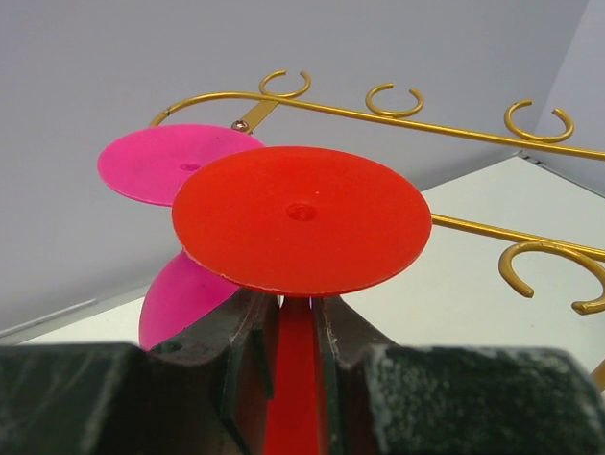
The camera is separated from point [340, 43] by 0.511 m.
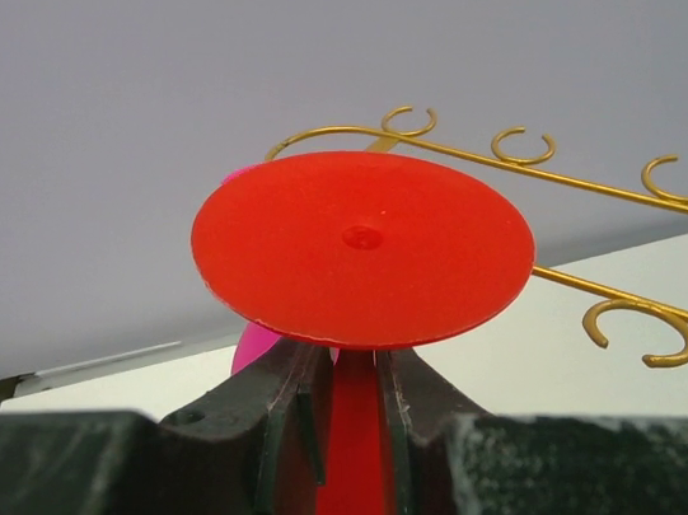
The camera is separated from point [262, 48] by 0.479 m.
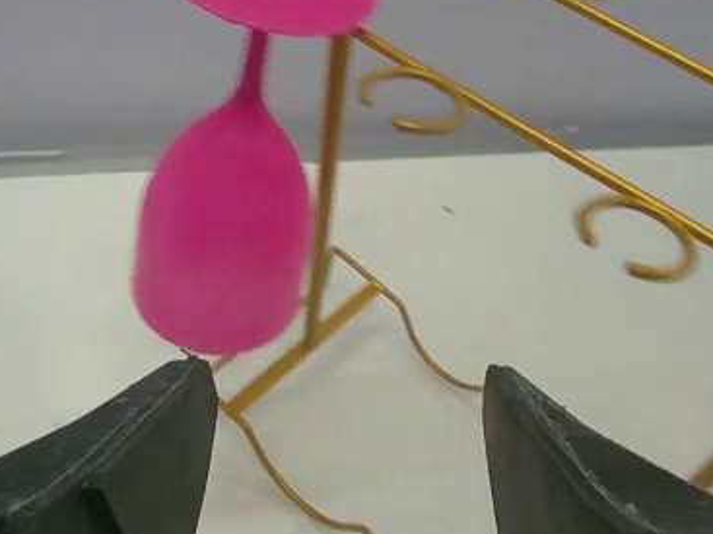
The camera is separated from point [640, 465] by 0.090 m.
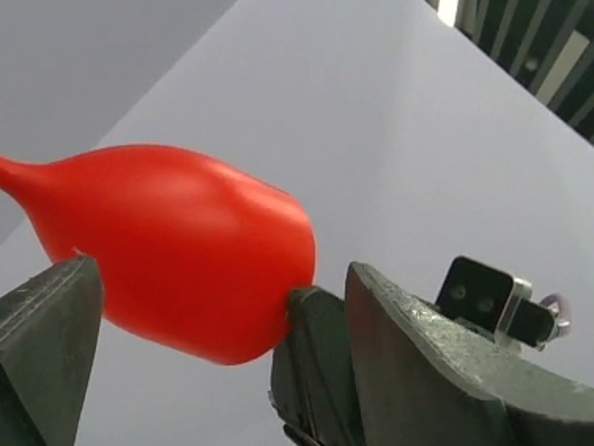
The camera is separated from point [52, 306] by 0.108 m.
